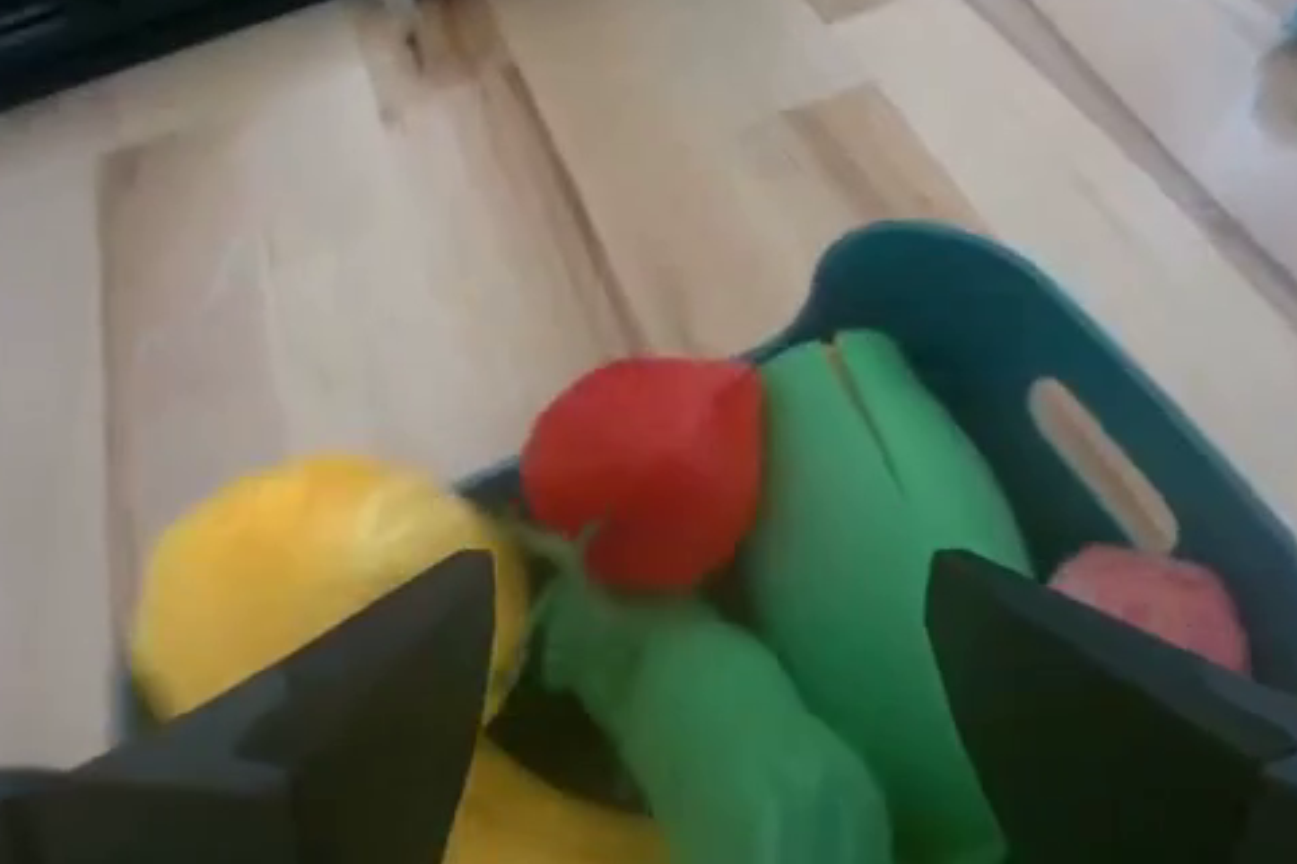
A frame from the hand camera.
The range from the camera to the red strawberry at 644,437 is 0.133 m.
Measured across, the red strawberry at 644,437 comes to 0.038 m.
